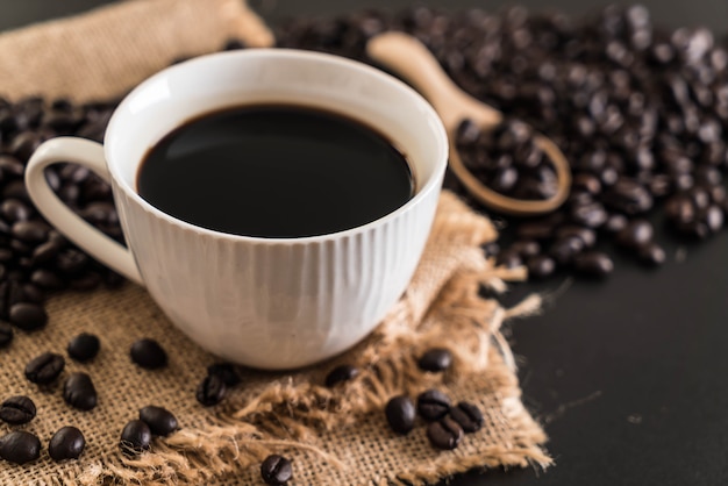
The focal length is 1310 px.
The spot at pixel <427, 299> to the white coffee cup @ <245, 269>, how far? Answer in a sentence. The straight-line distance between the spot at pixel <427, 299> and the white coffee cup @ <245, 269> is 92 millimeters.
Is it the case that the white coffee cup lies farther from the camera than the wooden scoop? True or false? False
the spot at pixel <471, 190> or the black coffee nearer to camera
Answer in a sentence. In this photo, of the spot at pixel <471, 190> and the black coffee, the one closer to the camera is the black coffee.
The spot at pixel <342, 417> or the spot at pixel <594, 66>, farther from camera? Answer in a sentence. Measured from the camera, the farther of the spot at pixel <342, 417> and the spot at pixel <594, 66> is the spot at pixel <594, 66>.
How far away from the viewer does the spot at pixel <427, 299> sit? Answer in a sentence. From the viewpoint of this photo, the spot at pixel <427, 299> is 407 millimeters away.
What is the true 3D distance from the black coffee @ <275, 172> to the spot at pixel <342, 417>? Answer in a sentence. distance from the black coffee @ <275, 172> to the spot at pixel <342, 417> is roughly 72 millimeters
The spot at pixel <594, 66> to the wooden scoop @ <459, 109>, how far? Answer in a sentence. Measured in 3D, the distance from the spot at pixel <594, 66> to the wooden scoop @ <459, 109> is 79 millimeters.
